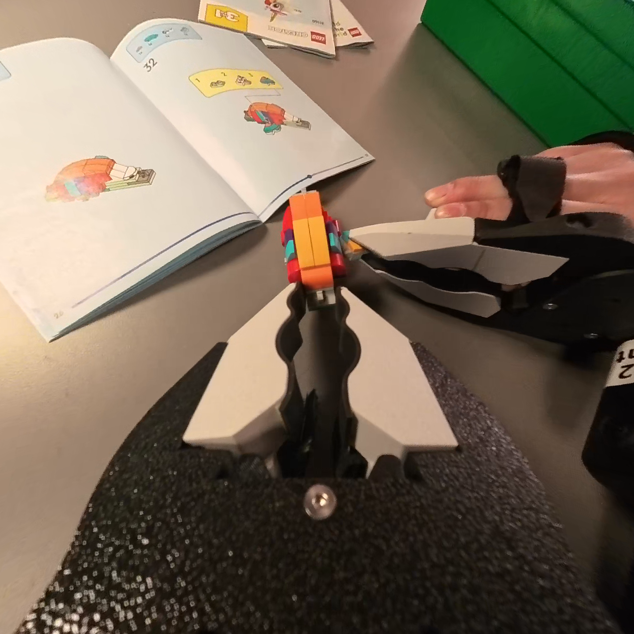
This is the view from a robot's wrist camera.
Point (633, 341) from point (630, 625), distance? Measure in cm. 15.1 centimetres
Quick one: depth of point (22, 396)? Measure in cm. 11.5 centimetres
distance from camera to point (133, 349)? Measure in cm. 13.2 centimetres
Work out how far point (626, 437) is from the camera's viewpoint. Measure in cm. 11.5 centimetres
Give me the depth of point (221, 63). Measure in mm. 202 millimetres
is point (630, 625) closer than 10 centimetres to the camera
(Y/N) N
